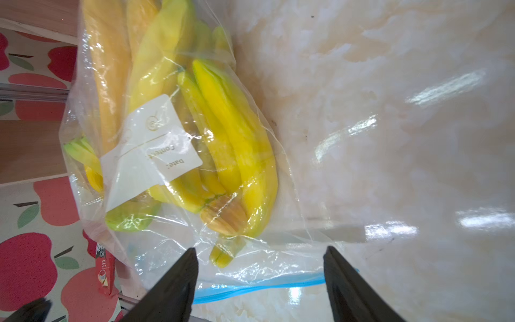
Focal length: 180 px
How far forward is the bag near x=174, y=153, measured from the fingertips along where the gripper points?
It's 0.058 m.
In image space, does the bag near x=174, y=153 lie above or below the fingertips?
In the camera image, the bag near x=174, y=153 is above the fingertips.
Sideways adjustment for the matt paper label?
0.079 m to the left.
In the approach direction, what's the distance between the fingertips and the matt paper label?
It's 0.058 m.
